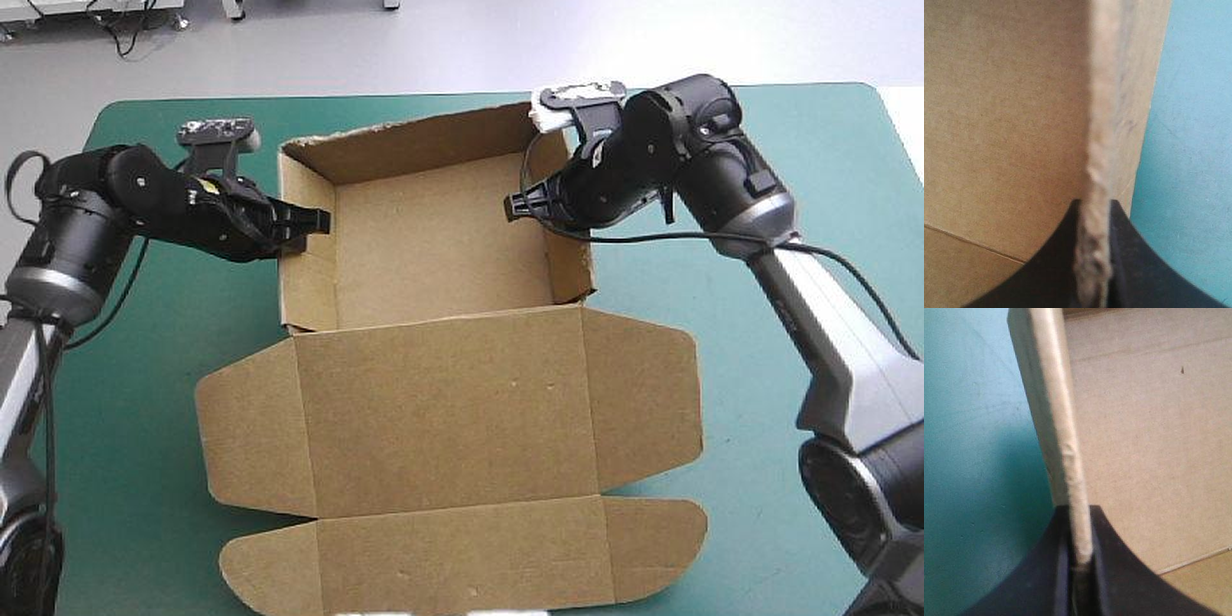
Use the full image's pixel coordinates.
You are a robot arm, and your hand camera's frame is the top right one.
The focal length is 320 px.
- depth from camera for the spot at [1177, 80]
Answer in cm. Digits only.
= 30.8
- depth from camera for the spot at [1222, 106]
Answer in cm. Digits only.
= 29.9
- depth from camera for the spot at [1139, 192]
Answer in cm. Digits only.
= 31.1
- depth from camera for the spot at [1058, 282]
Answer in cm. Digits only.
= 6.9
